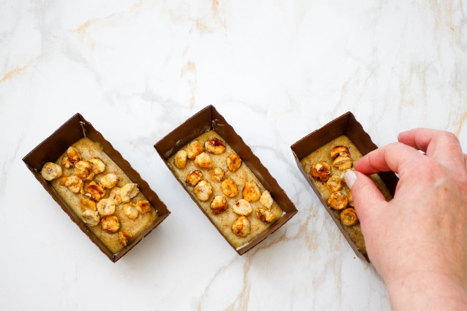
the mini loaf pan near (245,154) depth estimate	708 millimetres
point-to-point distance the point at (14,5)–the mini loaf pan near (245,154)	323 millimetres
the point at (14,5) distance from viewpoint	786 millimetres
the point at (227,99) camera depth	769 millimetres
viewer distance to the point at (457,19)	804 millimetres
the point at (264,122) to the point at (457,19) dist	262 millimetres
